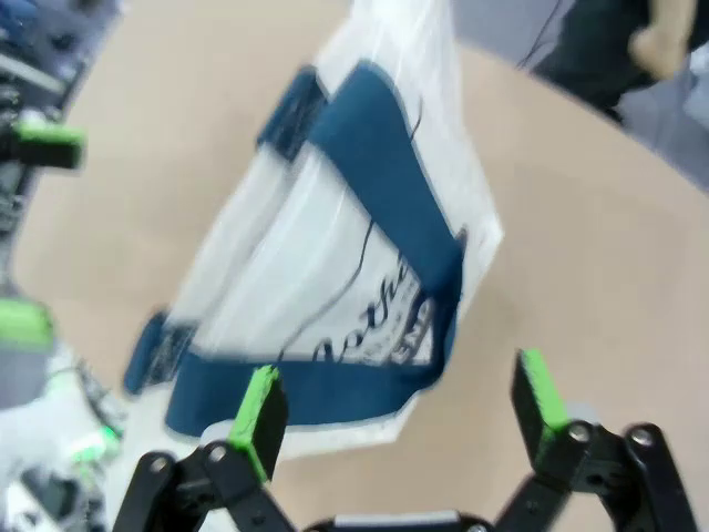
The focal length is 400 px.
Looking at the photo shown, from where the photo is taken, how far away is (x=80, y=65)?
1.523 metres

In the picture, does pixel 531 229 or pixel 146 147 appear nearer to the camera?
pixel 531 229

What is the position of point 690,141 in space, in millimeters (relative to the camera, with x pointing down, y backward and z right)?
(-486, -1035, 1226)

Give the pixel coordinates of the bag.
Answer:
(345, 243)

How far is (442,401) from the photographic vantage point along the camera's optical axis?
0.400 meters

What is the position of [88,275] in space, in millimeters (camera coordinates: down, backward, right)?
(2, -483, -380)

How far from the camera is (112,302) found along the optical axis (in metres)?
0.474

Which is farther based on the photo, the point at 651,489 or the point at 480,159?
the point at 480,159

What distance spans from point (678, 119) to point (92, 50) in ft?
8.667

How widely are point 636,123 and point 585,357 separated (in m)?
1.193

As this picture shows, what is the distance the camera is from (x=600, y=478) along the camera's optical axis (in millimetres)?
82

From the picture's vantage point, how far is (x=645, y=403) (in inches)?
14.09

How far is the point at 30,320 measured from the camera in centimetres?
10.2

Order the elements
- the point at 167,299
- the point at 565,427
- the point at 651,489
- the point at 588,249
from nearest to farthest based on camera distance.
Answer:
the point at 651,489 → the point at 565,427 → the point at 588,249 → the point at 167,299

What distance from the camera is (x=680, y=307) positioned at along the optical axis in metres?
0.353

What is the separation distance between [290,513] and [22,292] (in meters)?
0.559

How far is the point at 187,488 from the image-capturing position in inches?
3.44

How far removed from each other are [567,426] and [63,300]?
0.638 meters
